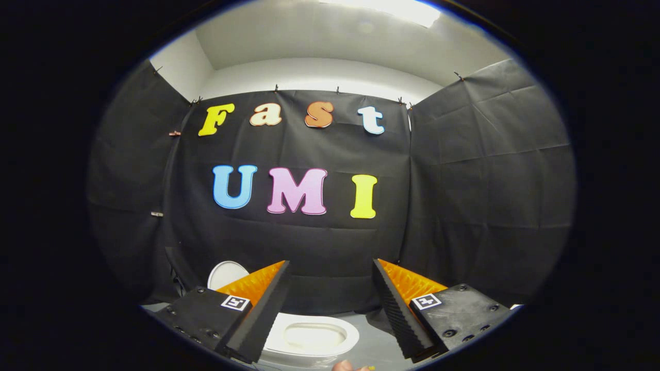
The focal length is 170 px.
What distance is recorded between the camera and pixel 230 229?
0.907 metres

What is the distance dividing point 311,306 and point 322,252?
56.6 cm

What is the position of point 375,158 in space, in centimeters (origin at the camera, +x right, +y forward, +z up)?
(27.2, 107.0, 22.2)

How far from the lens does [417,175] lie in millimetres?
1046

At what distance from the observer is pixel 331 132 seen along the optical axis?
1041 mm

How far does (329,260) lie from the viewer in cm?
97.3

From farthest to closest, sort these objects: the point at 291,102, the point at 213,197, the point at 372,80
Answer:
the point at 372,80 → the point at 291,102 → the point at 213,197

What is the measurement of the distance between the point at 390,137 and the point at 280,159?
77.5cm

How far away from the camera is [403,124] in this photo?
1.127 metres

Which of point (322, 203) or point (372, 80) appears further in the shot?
point (372, 80)

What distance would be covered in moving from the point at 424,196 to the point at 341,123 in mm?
784

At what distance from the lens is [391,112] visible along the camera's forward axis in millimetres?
1125

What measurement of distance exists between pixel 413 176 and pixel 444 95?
0.737 meters

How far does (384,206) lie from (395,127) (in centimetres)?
67.9

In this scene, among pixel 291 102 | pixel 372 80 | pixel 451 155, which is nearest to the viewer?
pixel 451 155

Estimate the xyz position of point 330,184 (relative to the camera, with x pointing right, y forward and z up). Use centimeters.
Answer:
(-2.8, 101.2, 2.0)

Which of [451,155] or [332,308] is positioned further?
[332,308]

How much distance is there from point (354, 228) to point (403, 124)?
37.38 inches

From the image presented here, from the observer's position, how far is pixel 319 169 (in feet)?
3.313

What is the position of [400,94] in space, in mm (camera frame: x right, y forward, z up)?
(652, 1293, 1053)

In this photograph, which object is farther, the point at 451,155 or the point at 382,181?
the point at 382,181

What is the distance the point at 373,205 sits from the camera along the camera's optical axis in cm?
103.7

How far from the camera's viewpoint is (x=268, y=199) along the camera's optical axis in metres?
0.956
